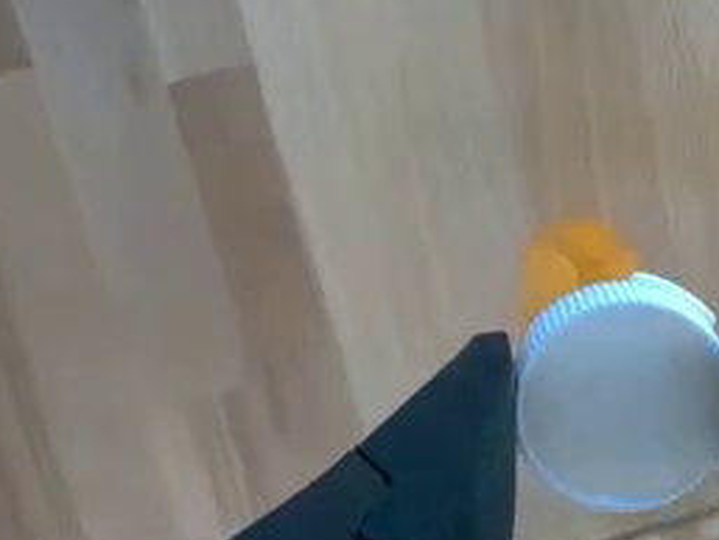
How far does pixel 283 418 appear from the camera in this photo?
1.202 ft

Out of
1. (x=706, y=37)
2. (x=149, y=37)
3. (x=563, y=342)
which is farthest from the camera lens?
(x=149, y=37)

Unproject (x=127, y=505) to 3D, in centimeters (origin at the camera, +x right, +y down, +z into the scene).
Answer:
(-8.5, 8.9, 37.6)

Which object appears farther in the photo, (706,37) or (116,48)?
(116,48)

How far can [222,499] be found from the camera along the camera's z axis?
373mm

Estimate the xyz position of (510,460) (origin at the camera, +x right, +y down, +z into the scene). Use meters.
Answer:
(0.015, 0.019, 0.091)

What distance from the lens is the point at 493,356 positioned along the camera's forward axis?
9.7 centimetres

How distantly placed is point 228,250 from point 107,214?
0.151 feet

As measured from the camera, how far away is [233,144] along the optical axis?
0.36m

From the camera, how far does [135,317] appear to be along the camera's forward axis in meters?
0.37

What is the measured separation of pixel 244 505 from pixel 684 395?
296 millimetres

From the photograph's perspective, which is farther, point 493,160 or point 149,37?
point 149,37

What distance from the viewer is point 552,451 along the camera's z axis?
10.1cm

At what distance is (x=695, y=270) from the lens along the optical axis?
0.20 m

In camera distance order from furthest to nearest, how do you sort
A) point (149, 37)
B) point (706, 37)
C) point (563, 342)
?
point (149, 37) > point (706, 37) > point (563, 342)

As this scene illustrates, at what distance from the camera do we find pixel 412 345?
0.21 metres

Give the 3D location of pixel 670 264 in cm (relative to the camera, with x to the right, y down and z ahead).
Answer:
(7.2, -0.1, 20.1)

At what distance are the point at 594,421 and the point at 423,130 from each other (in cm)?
11.5

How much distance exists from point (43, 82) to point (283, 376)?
141mm

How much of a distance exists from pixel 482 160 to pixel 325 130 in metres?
0.04

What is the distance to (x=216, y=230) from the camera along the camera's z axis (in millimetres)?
360

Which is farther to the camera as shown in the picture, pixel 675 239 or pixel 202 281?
pixel 202 281

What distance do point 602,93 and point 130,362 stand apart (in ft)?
0.76
